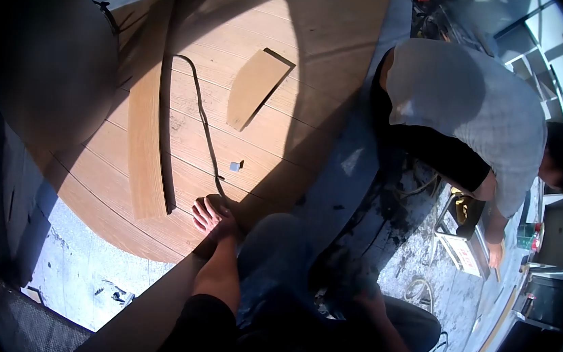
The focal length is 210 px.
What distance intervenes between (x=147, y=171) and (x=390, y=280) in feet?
3.77

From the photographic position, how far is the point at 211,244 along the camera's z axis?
0.62m

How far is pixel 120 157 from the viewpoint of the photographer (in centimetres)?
62.6

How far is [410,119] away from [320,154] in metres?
0.34

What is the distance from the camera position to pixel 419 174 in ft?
2.90

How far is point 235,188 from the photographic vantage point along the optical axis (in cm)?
68.2

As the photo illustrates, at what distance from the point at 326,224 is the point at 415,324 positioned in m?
0.45

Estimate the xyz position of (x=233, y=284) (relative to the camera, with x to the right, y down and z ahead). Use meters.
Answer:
(-0.103, 0.229, 0.398)

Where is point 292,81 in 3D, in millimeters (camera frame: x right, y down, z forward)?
(39, -363, 749)

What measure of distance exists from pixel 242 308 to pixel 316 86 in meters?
0.78

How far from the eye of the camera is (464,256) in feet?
2.38

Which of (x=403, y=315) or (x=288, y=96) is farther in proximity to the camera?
(x=288, y=96)

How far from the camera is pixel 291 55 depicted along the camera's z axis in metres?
0.76

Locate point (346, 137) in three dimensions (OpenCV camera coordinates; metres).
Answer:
(0.247, -0.148, 0.765)

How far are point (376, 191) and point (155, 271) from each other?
3.164 ft

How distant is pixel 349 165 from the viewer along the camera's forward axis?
756 millimetres

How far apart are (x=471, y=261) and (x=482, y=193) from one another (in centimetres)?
60.1

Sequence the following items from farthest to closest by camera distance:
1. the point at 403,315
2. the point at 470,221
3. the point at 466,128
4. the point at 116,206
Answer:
1. the point at 470,221
2. the point at 116,206
3. the point at 403,315
4. the point at 466,128

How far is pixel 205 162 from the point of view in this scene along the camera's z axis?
0.69 metres

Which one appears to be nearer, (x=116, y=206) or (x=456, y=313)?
(x=116, y=206)

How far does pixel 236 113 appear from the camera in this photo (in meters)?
0.68

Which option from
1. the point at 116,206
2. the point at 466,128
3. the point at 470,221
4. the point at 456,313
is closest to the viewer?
the point at 466,128

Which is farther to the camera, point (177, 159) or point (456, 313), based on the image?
point (456, 313)
